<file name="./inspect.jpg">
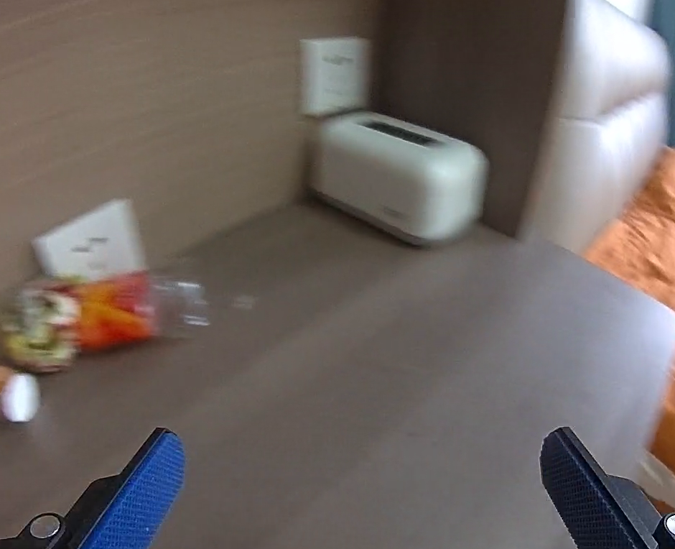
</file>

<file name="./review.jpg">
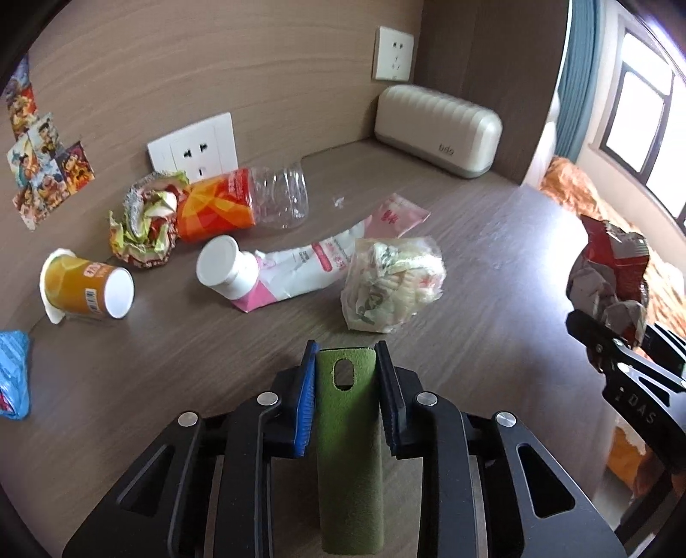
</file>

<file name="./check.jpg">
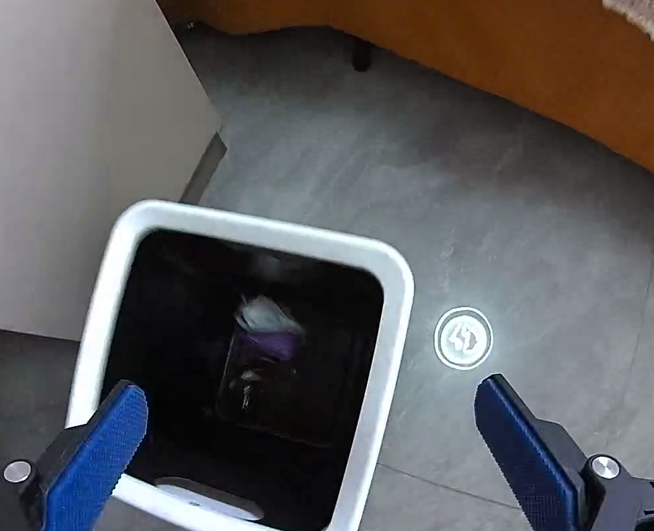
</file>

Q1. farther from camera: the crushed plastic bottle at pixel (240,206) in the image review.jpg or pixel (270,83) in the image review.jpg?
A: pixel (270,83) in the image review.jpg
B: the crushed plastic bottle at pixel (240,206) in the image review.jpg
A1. A

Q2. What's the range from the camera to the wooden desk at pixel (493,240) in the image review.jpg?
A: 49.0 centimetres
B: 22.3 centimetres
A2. B

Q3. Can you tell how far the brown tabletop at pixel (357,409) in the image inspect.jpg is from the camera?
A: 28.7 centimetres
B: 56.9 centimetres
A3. A

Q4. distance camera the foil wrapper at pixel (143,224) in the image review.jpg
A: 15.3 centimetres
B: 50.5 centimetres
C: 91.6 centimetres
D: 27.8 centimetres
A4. A

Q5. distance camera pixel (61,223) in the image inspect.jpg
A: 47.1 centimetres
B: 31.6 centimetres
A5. B

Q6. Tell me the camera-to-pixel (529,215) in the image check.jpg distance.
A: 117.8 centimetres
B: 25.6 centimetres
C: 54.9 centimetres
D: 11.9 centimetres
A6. C

